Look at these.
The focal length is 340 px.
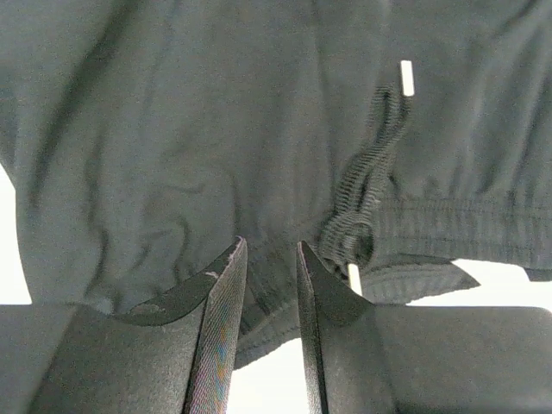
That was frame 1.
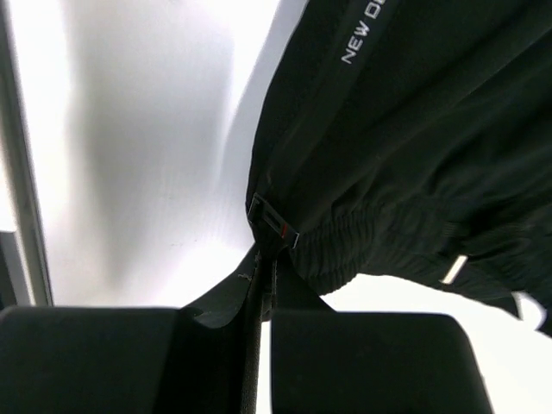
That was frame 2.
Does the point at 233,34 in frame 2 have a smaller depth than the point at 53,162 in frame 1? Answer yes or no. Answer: Yes.
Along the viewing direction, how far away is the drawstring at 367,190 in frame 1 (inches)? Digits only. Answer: 8.2
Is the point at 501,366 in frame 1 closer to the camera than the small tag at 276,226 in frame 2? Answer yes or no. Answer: Yes.
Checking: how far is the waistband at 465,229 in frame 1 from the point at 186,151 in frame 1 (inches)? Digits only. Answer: 7.5
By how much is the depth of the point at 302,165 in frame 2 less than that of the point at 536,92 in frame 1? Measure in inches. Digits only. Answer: 2.5
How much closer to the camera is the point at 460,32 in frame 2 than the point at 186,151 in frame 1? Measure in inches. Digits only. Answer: 1.6
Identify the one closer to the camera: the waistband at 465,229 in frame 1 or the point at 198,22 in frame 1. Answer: point at 198,22 in frame 1
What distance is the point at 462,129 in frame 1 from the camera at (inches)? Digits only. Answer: 8.4
